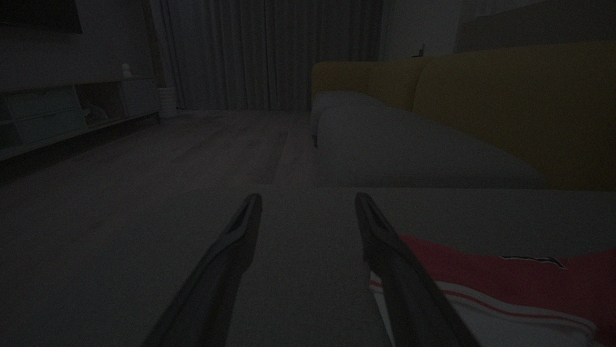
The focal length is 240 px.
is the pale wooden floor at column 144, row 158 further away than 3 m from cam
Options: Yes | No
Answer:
No
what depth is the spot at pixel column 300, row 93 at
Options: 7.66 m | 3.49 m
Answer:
3.49 m
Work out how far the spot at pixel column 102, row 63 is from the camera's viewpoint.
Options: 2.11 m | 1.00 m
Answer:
2.11 m
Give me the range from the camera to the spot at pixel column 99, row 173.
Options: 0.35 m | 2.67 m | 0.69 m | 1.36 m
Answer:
1.36 m
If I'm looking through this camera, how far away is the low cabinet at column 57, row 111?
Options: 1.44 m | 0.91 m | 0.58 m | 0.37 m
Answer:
1.44 m
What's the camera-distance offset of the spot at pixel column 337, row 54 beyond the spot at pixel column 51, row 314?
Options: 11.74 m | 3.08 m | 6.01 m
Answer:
3.08 m
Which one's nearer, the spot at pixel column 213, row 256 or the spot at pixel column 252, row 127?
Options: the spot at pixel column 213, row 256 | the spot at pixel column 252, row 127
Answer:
the spot at pixel column 213, row 256
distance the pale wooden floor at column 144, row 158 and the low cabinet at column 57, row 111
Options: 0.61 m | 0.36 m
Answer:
0.61 m
